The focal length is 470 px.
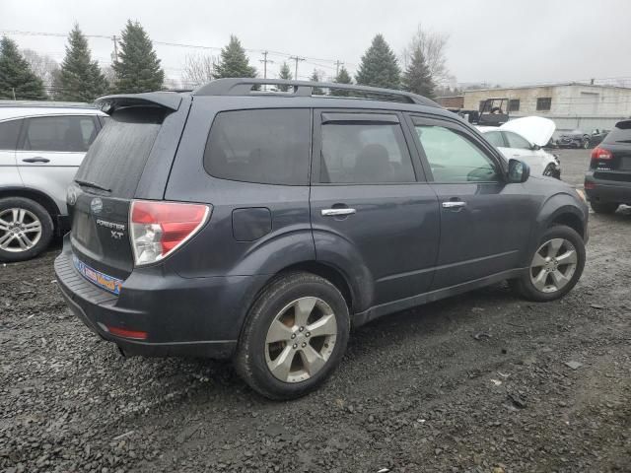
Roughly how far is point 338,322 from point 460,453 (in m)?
0.99

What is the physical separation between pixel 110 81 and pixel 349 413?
47.9 m

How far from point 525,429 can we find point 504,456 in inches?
11.7

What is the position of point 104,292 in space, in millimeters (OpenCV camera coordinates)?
(-1194, 314, 2631)

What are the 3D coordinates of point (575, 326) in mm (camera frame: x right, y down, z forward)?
(2171, 754, 3895)

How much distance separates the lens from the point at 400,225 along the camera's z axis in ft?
10.4

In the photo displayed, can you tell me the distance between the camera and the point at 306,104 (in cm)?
295

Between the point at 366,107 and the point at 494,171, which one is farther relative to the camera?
the point at 494,171

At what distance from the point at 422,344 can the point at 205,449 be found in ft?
5.97

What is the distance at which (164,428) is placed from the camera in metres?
2.58

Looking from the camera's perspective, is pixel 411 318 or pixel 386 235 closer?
pixel 386 235

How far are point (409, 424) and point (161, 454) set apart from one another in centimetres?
134

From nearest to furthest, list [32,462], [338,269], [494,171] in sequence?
[32,462] < [338,269] < [494,171]

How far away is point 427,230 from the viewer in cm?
331

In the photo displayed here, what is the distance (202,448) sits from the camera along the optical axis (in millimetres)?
2422

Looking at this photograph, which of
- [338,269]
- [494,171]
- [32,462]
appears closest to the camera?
[32,462]

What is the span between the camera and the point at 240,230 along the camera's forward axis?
251cm

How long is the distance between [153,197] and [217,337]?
82 centimetres

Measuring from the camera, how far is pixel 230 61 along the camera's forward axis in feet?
130

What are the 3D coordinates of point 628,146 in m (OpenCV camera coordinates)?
(5.14, -1.48, 7.66)

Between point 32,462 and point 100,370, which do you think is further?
point 100,370

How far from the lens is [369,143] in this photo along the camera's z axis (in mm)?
3205

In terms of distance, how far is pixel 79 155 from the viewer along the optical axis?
5.77 meters
